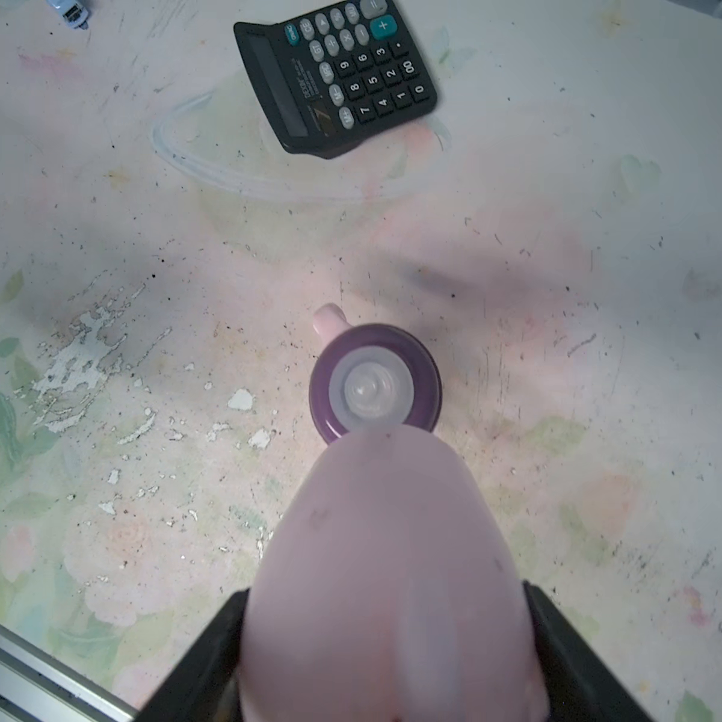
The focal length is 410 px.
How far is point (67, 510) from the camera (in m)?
0.346
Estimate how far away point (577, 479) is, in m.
0.326
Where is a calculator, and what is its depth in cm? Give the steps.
Position in the image: (336, 71)
Edge pixels: (258, 101), (412, 36)
Size in the image = √((412 - 258)² + (101 - 36)²) = 167 px
Actual size ≈ 14.8 cm
Distance from the camera = focal length × actual size / size in the image = 410 × 14.8 / 167 = 36.3 cm
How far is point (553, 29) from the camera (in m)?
0.370
